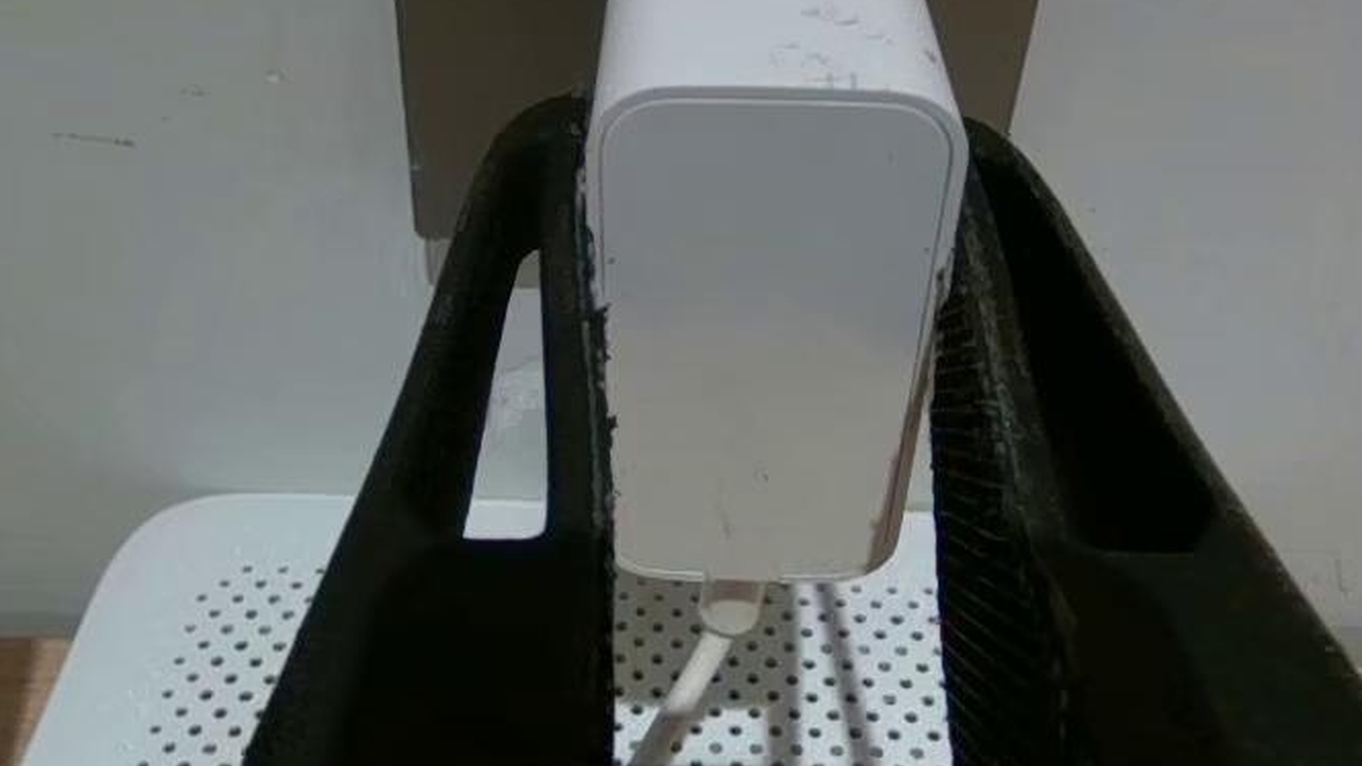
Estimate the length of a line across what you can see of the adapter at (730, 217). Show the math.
Real span ≈ 2.9 cm
Endpoints: (586, 211), (953, 228)
Apparent span = sqrt((953 - 586)^2 + (228 - 211)^2) = 367 px
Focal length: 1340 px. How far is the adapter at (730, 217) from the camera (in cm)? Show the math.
Distance = focal length * real span / apparent span = 1340 * 2.9 / 367 = 10.6 cm
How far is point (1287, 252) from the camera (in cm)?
20.8
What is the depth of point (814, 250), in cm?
10.9
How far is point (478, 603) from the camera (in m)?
0.077
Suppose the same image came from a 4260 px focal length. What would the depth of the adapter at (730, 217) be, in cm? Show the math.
Distance = focal length * real span / apparent span = 4260 * 2.9 / 367 = 33.7 cm
